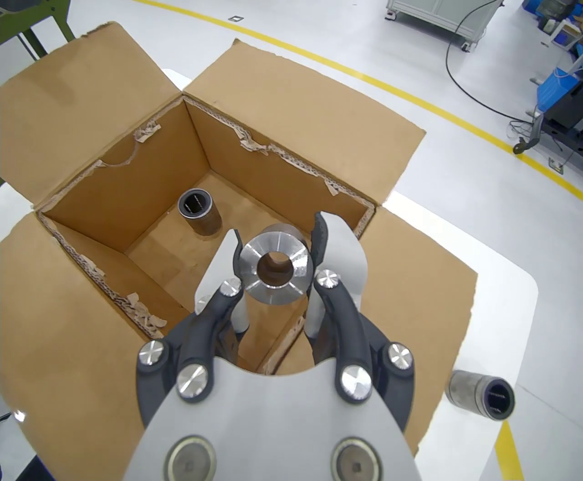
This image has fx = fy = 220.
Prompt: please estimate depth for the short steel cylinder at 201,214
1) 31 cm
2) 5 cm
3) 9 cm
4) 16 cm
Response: 1

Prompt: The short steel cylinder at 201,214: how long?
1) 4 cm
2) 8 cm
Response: 2

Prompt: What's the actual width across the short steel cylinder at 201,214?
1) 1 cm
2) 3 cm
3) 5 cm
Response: 3

